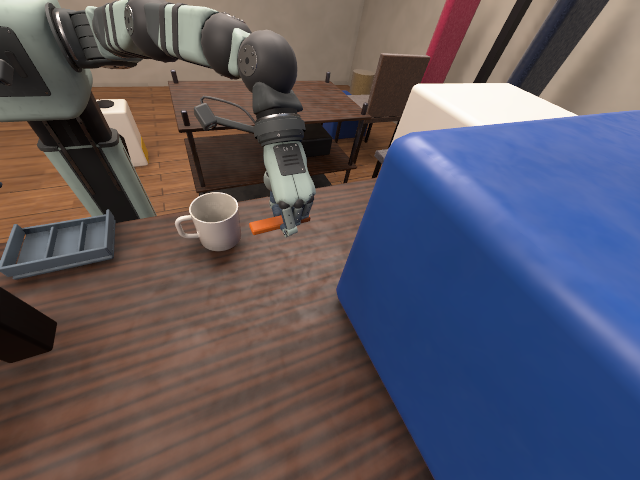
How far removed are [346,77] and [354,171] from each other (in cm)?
243.9

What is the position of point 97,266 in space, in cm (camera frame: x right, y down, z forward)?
(-46.9, 5.6, 53.1)

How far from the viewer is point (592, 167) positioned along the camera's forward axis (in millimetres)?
289

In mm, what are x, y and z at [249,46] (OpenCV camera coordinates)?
(-76, -210, 273)

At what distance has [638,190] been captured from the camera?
0.268 metres

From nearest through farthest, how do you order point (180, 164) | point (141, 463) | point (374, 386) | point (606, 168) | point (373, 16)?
point (606, 168) < point (141, 463) < point (374, 386) < point (180, 164) < point (373, 16)

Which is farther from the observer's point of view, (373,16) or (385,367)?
(373,16)

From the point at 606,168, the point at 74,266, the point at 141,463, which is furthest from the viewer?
the point at 74,266

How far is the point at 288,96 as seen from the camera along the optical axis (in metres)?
0.310

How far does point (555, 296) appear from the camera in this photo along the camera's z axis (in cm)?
17.8

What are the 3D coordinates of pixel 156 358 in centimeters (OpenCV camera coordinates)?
(-28.3, 20.5, 43.7)

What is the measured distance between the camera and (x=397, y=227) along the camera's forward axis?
0.308 metres

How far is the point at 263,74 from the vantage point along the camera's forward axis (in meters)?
0.281

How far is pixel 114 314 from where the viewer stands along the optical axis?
474 millimetres

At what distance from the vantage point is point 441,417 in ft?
1.042

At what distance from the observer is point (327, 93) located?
62.01 inches

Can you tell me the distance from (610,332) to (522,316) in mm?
46

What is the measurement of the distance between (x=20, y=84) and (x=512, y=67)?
9.528ft

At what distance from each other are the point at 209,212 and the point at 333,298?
36.1 centimetres

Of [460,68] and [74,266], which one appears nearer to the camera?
[74,266]

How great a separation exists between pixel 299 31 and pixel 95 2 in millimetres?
2131

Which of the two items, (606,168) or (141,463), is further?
(141,463)

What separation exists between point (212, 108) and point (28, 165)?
182.7 cm
